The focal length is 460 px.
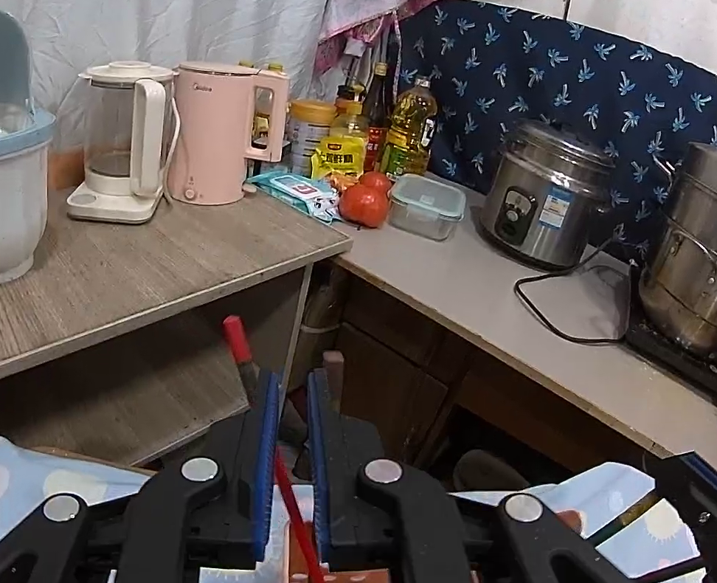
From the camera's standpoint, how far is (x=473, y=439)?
98.7 centimetres

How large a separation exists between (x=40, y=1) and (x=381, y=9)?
2.733 feet

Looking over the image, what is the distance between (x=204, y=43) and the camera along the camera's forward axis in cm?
76.7

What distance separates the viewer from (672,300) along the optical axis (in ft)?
2.114

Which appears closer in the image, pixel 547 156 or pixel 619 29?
pixel 547 156

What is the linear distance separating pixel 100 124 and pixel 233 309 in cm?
46.2

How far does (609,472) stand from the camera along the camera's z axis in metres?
0.439

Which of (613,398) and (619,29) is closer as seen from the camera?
(613,398)

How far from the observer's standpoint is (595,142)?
95.7cm

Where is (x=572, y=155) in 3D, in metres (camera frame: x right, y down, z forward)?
(0.408, -0.244, 0.759)

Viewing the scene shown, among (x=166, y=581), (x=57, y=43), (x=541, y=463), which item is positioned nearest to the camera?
(x=166, y=581)

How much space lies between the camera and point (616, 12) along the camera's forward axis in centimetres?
86.8

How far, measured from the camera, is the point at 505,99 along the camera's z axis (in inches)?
41.73

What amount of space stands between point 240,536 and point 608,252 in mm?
1229

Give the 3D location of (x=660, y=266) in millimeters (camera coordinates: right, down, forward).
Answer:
(534, -33, 668)

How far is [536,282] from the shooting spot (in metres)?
0.824

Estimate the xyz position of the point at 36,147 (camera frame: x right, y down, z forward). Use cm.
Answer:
(-32.5, -14.6, 36.0)

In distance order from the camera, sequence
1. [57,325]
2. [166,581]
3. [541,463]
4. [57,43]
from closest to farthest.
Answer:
[166,581] → [57,325] → [57,43] → [541,463]

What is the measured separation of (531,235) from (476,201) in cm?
35.3

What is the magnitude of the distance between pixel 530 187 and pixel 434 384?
0.411m

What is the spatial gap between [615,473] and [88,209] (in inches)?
30.92

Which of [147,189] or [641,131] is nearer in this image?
[147,189]

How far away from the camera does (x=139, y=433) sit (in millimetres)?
695
